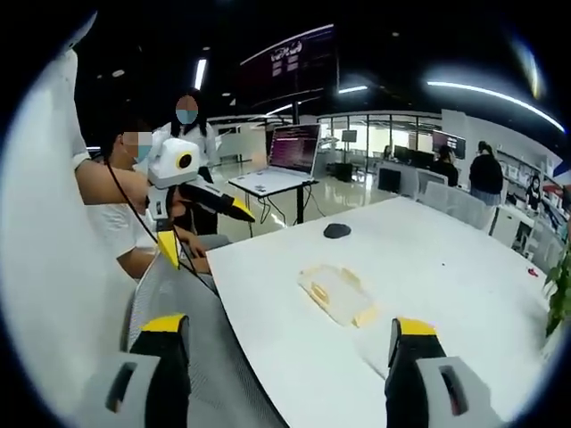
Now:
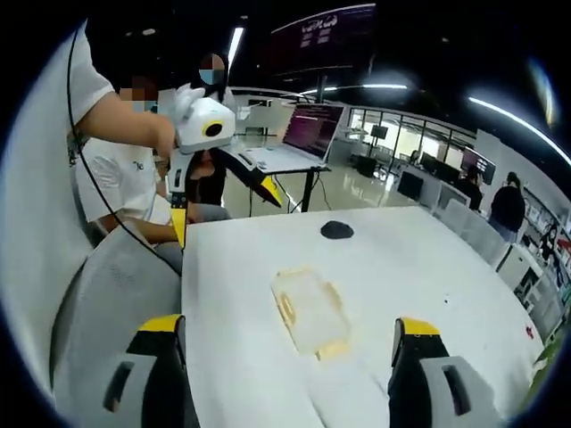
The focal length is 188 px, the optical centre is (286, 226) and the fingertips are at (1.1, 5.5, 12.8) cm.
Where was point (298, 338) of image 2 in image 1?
[334, 314]
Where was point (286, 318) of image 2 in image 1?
[320, 301]
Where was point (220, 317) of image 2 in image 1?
[264, 316]
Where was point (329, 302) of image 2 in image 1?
[349, 284]
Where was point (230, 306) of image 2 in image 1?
[269, 305]
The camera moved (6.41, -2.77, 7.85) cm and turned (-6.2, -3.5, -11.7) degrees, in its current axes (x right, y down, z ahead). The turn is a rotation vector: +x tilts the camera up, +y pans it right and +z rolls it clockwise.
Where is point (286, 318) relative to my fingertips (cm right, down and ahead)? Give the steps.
Match in image 1: (320, 301)
Lens distortion: small
With the camera's turn undone = (320, 301) rotated by (6.2, 3.5, 11.7) degrees = (317, 285)
Parallax in y = 285 - 318 = -33 px
Pixels from centre = 285 - 226 = 59 px
Depth = (focal length × move down - pixels from centre × move ahead) / parallax = (188 × (-2.77) - 59 × 7.85) / (-33) = (-520.76 - 463.15) / (-33) = -983.91 / (-33) = 29.8 cm
Right of the camera ≈ 0.1 cm
Down from the camera ≈ 16.0 cm
From the fingertips = (right, down, depth) - fingertips = (0.1, 16.0, 29.8) - (1.1, 5.5, 12.8) = (-1.0, 10.5, 17.0) cm
Between the fingers? no
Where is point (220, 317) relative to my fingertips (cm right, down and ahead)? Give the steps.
Match in image 1: (264, 316)
Lens distortion: too large to triangulate
Estimated depth ≈ 28.6 cm
Right of the camera ≈ -11.4 cm
Down from the camera ≈ 15.9 cm
From the fingertips = (right, down, depth) - fingertips = (-11.4, 15.9, 28.6) - (1.1, 5.5, 12.8) = (-12.5, 10.4, 15.8) cm
Between the fingers? no
